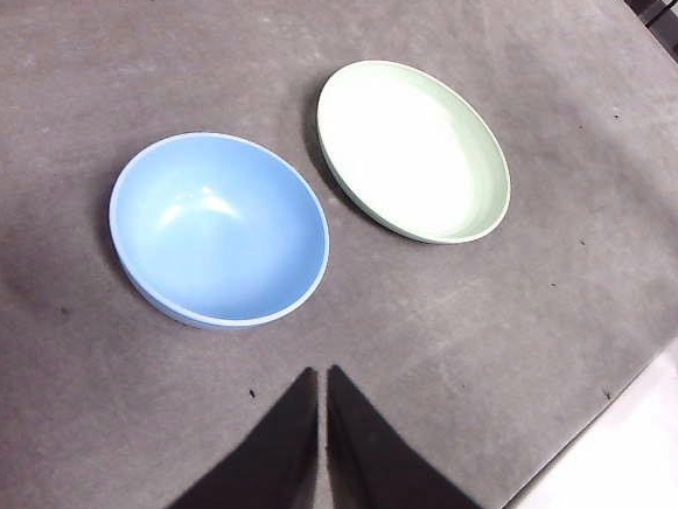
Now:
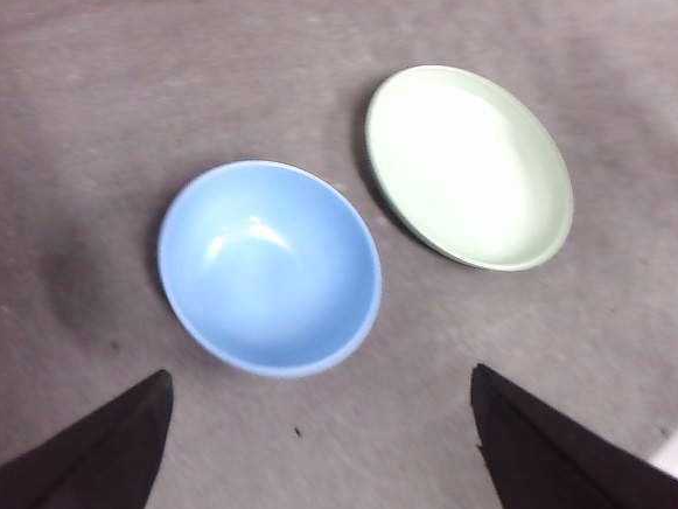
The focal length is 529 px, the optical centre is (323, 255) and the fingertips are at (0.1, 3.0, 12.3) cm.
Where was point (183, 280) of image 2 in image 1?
[135, 241]
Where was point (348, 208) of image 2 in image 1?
[297, 179]
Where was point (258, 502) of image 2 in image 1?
[211, 457]
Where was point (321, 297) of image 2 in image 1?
[272, 262]
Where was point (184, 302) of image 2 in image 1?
[135, 257]
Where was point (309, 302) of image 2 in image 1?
[262, 269]
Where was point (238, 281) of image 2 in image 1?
[191, 249]
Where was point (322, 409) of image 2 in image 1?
[276, 372]
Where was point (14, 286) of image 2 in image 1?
out of view
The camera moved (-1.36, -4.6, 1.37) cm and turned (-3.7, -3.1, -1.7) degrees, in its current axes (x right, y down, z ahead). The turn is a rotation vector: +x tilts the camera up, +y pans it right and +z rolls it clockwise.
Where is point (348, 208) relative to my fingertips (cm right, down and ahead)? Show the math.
Same point in image 1: (297, 179)
Lens distortion: small
With the camera's turn undone = (297, 179) rotated by (3.7, 3.1, 1.7) degrees = (328, 144)
Parallax in y = 144 - 208 = -64 px
Pixels from centre = 144 - 255 = -111 px
Depth = (focal length * move down - pixels from centre * move ahead) / parallax = (529 * (-4.6) - (-111) * 1.37) / (-64) = (-2433.4 - (-152.07)) / (-64) = -2281.33 / (-64) = 35.6 cm
Right of the camera = (x - centre x) * depth / focal length = (348 - 323) * 35.6 / 529 = 1.7 cm
Down from the camera = (y - centre y) * depth / focal length = (208 - 255) * 35.6 / 529 = -3.2 cm
Offset = (right, down, depth) - fingertips = (1.7, -3.2, 35.6) - (0.1, 3.0, 12.3) = (1.6, -6.2, 23.3) cm
Would closing now pinch that exact spot? no
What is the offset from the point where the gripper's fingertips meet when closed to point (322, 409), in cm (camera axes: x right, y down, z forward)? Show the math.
Same point in image 1: (276, 372)
Lens distortion: small
With the camera's turn undone = (276, 372) rotated by (3.7, 3.1, 1.7) degrees = (302, 335)
Parallax in y = 335 - 409 = -74 px
Pixels from centre = 335 - 255 = 80 px
Depth = (focal length * move down - pixels from centre * move ahead) / parallax = (529 * (-4.6) - 80 * 1.37) / (-74) = (-2433.4 - 109.6) / (-74) = -2543 / (-74) = 34.4 cm
Right of the camera = (x - centre x) * depth / focal length = (322 - 323) * 34.4 / 529 = -0.1 cm
Down from the camera = (y - centre y) * depth / focal length = (409 - 255) * 34.4 / 529 = 10.0 cm
Offset = (right, down, depth) - fingertips = (-0.1, 10.0, 34.4) - (0.1, 3.0, 12.3) = (-0.2, 7.0, 22.1) cm
Would closing now pinch that exact spot? no
